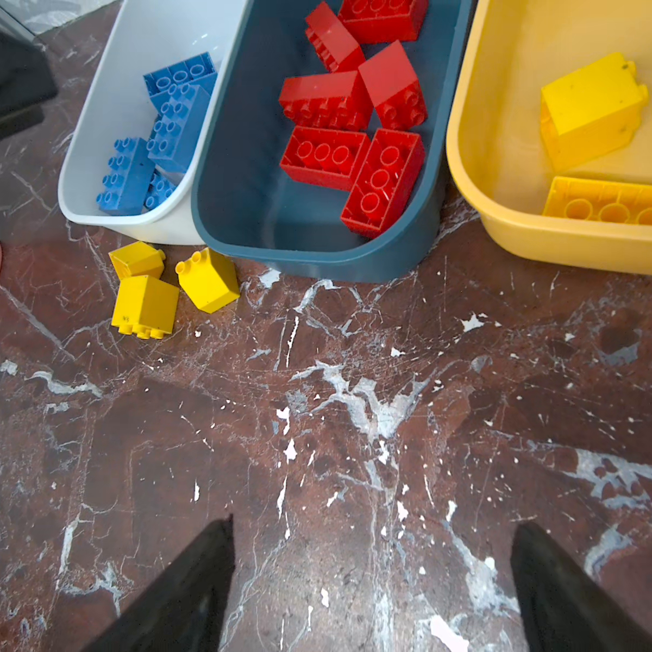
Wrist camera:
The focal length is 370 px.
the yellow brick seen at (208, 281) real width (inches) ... 1.6
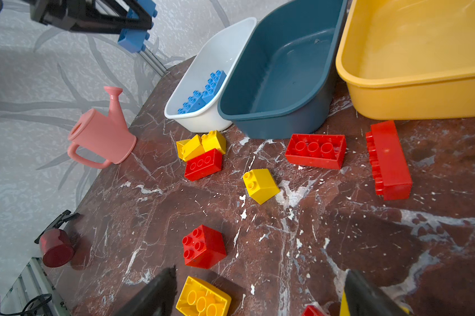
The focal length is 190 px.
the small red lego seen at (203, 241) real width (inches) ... 1.8
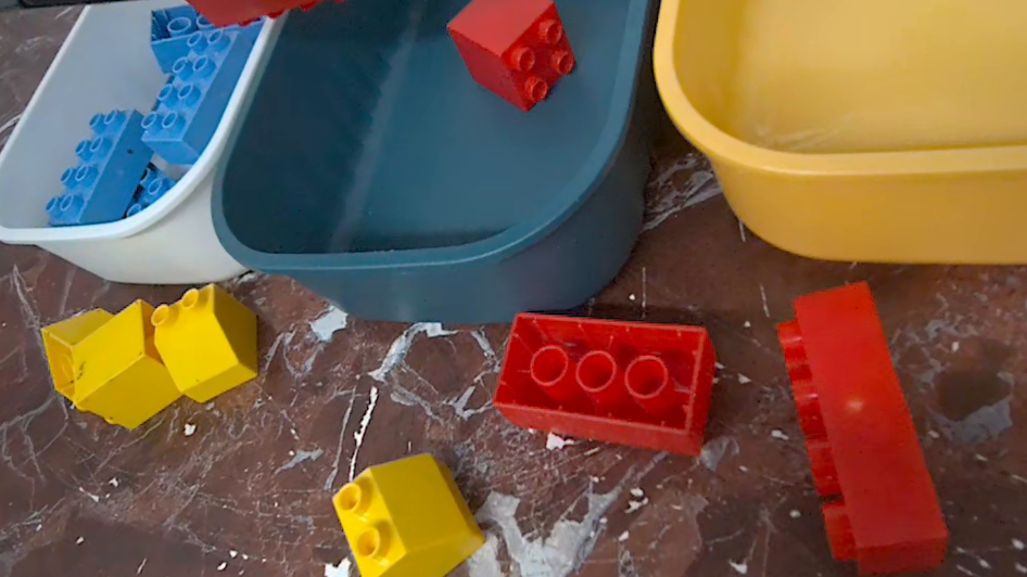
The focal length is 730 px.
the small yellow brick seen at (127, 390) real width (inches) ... 1.6
